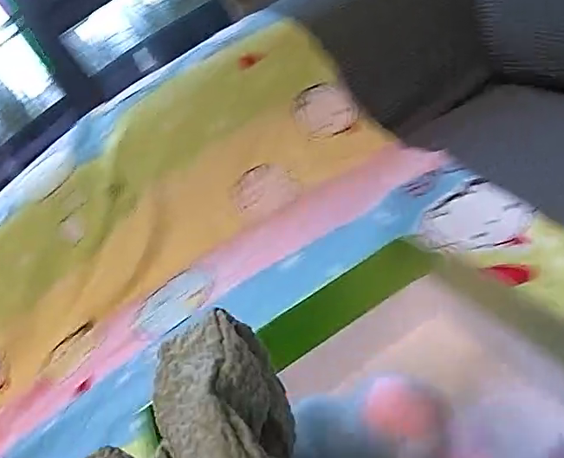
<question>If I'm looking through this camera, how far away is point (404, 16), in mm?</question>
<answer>681 mm</answer>
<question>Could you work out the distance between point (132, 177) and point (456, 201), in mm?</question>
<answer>376 mm</answer>
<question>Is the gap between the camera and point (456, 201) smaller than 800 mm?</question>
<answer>yep</answer>
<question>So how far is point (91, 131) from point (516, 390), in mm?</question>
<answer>629 mm</answer>
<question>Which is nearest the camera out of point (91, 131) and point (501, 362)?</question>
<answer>point (501, 362)</answer>
